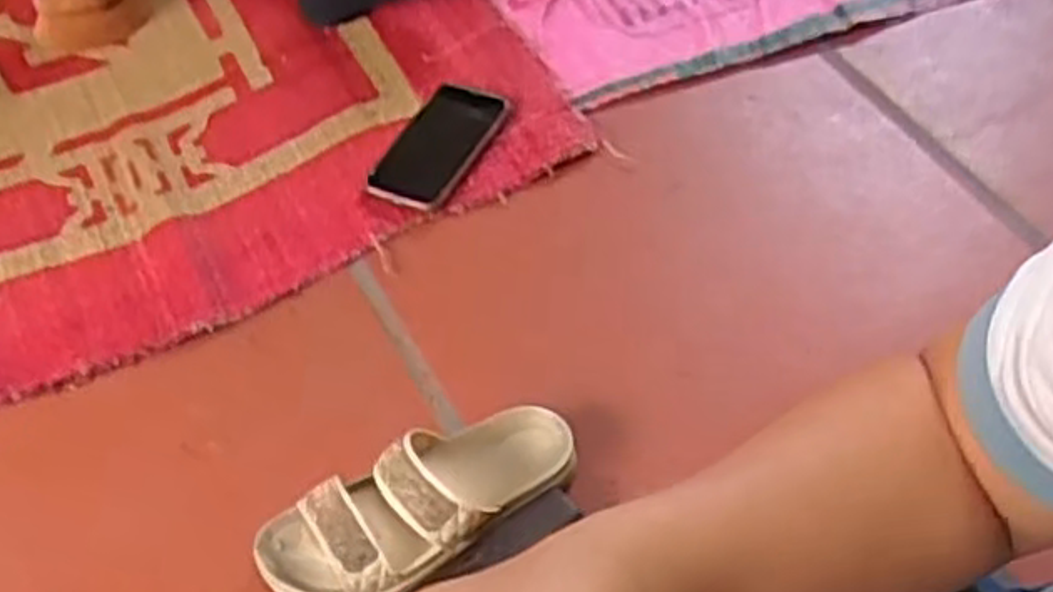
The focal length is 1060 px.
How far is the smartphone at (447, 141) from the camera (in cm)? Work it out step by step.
Edge pixels: (483, 91), (395, 204)
Actual size parallel to the image plane ≈ 13.4 cm
Size in the image = √((483 - 395)² + (204 - 91)²) = 143 px
Distance = focal length · actual size / size in the image = 1060 · 13.4 / 143 = 99.3 cm
